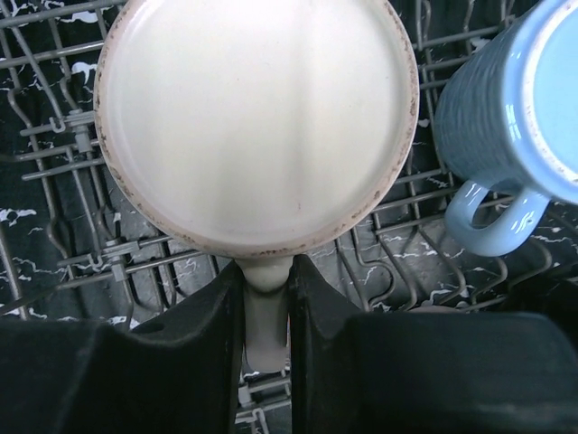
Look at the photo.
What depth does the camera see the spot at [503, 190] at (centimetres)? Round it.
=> Somewhere near 19 cm.
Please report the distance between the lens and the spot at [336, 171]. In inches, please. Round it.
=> Roughly 4 in.
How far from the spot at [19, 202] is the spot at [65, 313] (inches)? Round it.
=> They're about 3 in apart.
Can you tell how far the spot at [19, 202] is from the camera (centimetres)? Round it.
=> The depth is 23 cm.
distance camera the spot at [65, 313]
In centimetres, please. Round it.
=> Its depth is about 24 cm.
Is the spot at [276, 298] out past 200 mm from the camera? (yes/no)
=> No
